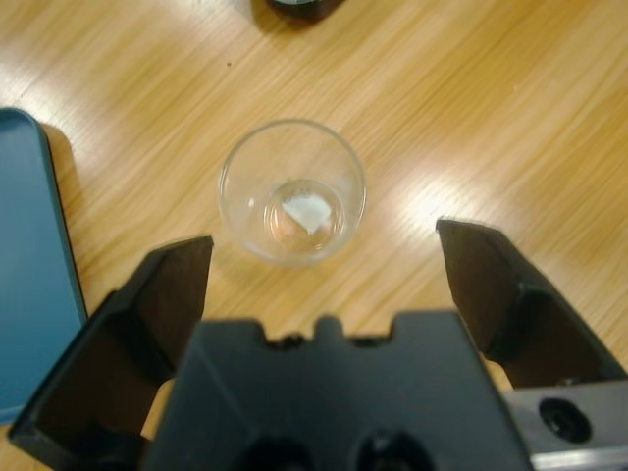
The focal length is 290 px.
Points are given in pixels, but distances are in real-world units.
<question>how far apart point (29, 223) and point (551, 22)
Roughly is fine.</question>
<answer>Straight line: 45 cm.</answer>
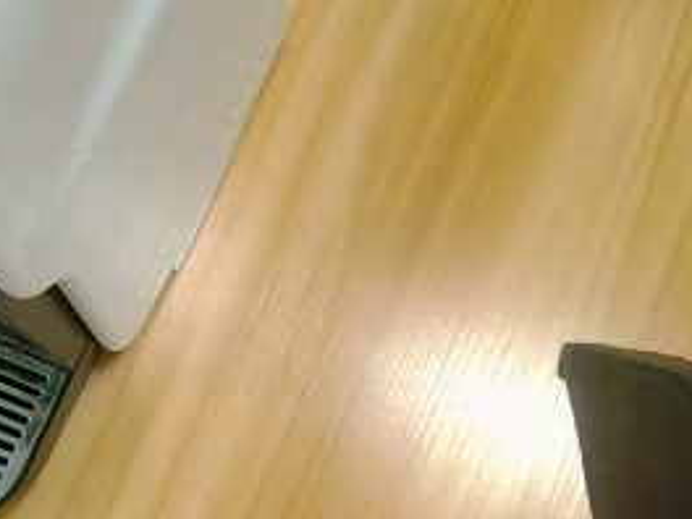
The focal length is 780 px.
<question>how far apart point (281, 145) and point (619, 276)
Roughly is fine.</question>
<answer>Straight line: 16 cm.</answer>
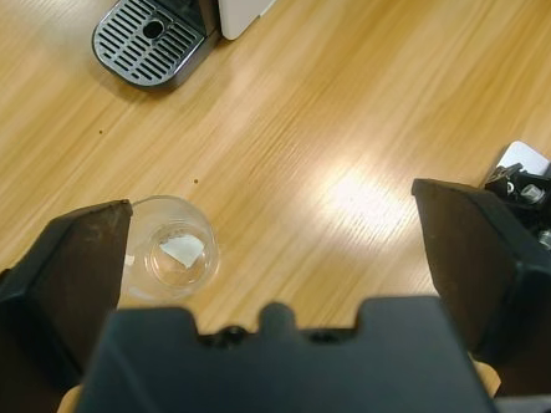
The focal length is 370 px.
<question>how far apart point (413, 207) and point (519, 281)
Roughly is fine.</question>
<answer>Straight line: 29 cm.</answer>
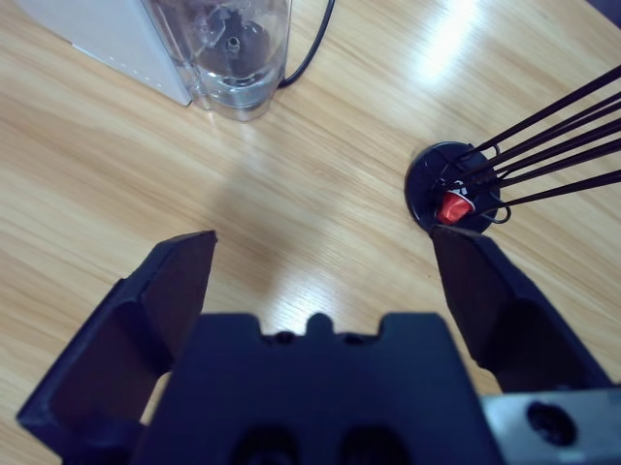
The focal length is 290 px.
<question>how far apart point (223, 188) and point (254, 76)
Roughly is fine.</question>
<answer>Straight line: 11 cm.</answer>
